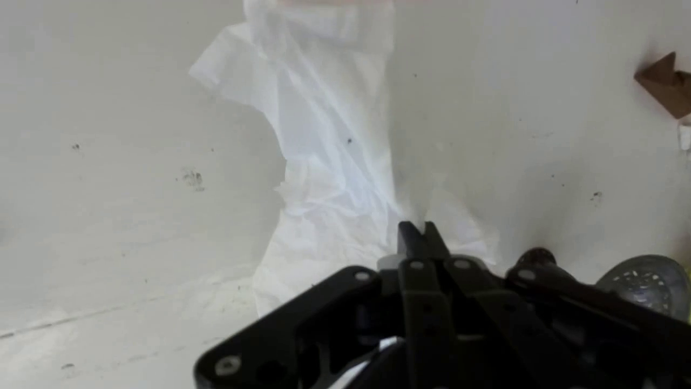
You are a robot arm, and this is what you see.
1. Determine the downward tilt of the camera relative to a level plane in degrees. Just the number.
69
